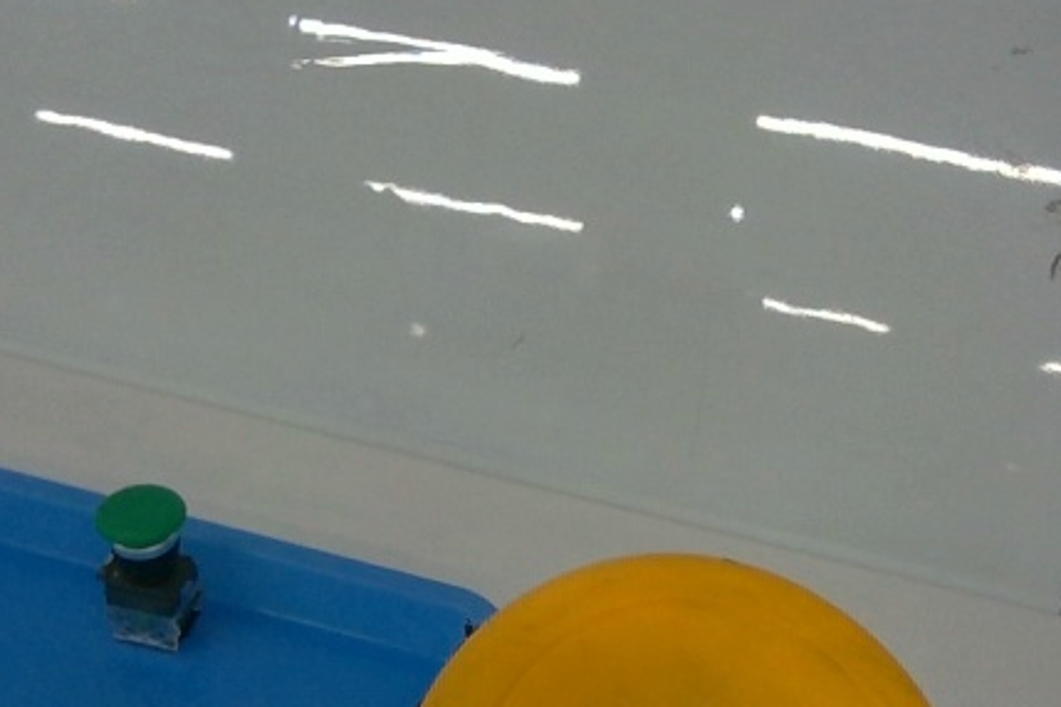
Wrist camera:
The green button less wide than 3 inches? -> yes
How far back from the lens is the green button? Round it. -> 17 inches
